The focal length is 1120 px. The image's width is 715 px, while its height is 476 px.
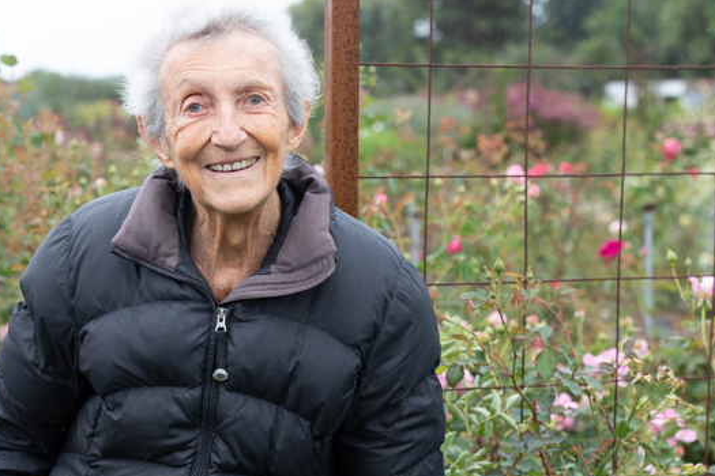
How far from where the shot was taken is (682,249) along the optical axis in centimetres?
779

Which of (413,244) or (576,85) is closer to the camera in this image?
(413,244)

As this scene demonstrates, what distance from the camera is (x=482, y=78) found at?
15.5 m

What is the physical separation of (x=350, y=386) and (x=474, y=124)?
21.4 ft

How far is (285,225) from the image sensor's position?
1.54 meters

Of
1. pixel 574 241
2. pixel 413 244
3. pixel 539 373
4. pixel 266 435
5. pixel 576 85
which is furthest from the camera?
pixel 576 85

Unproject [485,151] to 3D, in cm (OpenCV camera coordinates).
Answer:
(47, -31, 429)

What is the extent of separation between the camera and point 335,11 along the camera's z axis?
1.83 meters

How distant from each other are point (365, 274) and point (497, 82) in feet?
34.2

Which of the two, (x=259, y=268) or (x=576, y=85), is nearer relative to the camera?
(x=259, y=268)

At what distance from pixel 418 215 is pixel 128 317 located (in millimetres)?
2434

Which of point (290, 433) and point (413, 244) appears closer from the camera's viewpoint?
point (290, 433)

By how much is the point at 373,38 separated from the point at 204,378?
19.4 m

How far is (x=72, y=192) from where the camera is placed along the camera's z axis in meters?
2.77

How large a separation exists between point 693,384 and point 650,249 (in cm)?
51

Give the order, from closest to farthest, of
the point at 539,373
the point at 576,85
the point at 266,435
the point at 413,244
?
the point at 266,435
the point at 539,373
the point at 413,244
the point at 576,85

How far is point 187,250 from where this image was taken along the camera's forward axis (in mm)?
1487

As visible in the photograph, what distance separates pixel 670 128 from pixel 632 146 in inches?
141

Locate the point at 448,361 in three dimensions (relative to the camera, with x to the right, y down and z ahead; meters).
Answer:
(0.15, 0.21, 1.90)

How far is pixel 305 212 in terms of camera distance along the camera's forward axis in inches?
59.0

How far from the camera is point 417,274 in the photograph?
5.22 ft

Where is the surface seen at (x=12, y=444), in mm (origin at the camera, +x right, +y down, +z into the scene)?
(-487, 290, 1526)

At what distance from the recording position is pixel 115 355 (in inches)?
56.4
